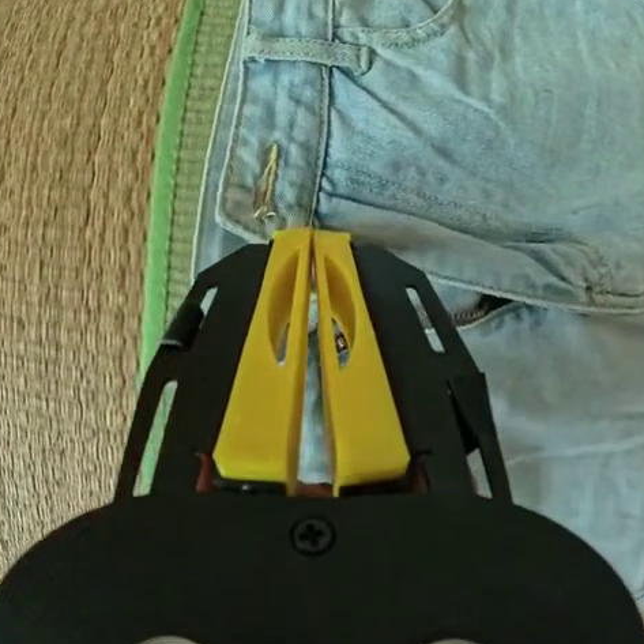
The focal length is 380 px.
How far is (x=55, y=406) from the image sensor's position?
0.27 m

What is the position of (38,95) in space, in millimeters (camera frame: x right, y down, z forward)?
(-254, -187, 240)

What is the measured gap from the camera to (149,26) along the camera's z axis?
9.45 inches

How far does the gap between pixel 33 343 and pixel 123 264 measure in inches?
4.31

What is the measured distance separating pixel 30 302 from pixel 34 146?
13.4cm

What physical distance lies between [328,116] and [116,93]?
7.18 inches

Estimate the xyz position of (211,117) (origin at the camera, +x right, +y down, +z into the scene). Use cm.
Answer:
(-8.5, -15.3, 25.5)

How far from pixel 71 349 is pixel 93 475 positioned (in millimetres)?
109

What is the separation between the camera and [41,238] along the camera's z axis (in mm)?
256

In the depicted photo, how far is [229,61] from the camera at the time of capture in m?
0.24

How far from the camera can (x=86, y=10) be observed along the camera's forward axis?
230 millimetres

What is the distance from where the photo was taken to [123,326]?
0.27 metres

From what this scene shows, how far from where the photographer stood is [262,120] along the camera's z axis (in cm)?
22.9

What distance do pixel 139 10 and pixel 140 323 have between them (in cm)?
27.4

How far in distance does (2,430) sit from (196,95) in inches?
13.41

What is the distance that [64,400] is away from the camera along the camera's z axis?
0.27 metres

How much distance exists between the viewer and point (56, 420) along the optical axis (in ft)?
0.89

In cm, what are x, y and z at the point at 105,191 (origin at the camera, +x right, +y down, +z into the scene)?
(-17.0, -9.6, 25.6)
